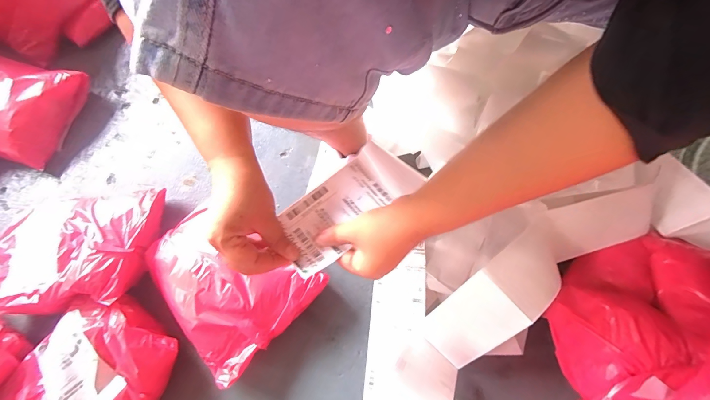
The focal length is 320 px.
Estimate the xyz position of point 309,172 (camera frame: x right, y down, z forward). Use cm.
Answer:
(-7.6, -4.5, 53.3)

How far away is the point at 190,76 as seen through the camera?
0.139 m

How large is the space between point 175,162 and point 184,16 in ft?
1.587

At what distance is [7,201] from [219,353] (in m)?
0.455

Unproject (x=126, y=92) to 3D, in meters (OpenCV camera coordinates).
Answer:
(-0.427, -0.202, 0.598)

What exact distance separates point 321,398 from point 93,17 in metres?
0.792

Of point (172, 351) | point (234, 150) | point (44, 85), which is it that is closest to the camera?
point (234, 150)

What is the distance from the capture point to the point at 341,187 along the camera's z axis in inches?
13.72

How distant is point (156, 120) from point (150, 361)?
0.402 metres

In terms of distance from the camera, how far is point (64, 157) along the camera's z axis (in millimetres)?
552

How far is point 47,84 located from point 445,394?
761 mm

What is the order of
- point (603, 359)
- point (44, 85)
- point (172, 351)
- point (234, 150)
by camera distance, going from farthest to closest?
point (44, 85) → point (172, 351) → point (603, 359) → point (234, 150)

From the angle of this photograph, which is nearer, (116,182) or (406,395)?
(406,395)

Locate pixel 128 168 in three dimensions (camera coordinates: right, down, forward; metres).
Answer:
(-0.382, -0.053, 0.540)

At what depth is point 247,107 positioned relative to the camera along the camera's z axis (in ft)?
0.534

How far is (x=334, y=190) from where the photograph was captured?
347mm

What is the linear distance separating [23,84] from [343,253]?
2.022 feet

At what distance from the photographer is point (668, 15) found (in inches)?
6.86

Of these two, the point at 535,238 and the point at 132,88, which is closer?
the point at 535,238

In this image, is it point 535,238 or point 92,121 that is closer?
point 535,238

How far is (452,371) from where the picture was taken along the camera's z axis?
0.407m

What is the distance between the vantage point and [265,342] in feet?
1.359

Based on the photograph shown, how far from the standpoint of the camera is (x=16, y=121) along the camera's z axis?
0.512m
